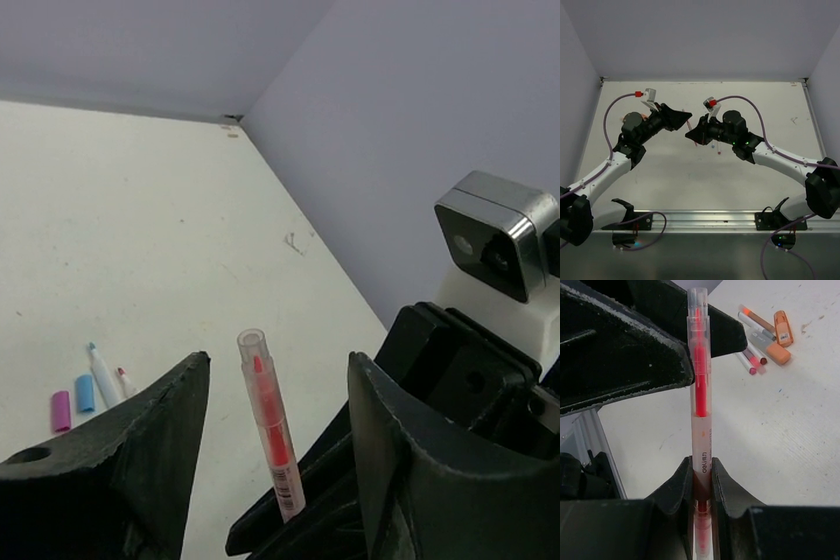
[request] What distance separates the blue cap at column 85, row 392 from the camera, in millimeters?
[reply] 384
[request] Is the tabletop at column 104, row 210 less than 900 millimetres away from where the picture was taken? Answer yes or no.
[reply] yes
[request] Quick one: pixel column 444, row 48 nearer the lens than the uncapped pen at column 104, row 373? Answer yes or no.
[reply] no
